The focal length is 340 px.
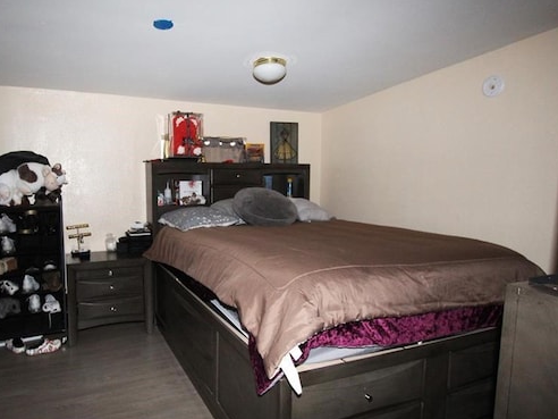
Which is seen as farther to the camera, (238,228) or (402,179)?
(402,179)

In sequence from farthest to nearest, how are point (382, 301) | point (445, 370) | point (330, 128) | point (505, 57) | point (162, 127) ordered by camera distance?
1. point (330, 128)
2. point (162, 127)
3. point (505, 57)
4. point (445, 370)
5. point (382, 301)

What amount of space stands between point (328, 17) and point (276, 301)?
1465 millimetres

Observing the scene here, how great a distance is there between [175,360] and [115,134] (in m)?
2.15

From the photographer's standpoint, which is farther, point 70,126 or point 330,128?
point 330,128

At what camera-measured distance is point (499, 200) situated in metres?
2.35

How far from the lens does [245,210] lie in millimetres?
2784

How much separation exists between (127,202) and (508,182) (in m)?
3.19

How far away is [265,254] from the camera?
1.65m

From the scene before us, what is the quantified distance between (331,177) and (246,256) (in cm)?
259

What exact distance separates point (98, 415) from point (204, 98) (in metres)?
2.72

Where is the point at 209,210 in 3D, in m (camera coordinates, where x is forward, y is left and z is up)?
(2.82, 0.59, -0.01)

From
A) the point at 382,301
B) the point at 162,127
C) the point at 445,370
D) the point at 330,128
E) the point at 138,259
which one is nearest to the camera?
the point at 382,301

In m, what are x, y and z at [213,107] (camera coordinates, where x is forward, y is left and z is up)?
(3.62, 0.71, 1.10)

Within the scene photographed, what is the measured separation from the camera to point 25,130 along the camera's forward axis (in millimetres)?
2918

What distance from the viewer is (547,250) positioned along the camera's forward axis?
2.13m

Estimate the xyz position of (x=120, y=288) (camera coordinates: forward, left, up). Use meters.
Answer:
(2.85, 1.36, -0.68)

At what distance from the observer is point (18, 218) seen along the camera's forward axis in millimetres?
2727

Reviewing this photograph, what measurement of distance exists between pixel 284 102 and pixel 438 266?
2.56 m

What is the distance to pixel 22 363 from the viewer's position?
240cm

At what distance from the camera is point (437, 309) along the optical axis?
1.49 meters

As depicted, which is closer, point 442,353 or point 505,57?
point 442,353

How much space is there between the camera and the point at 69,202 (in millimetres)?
3097
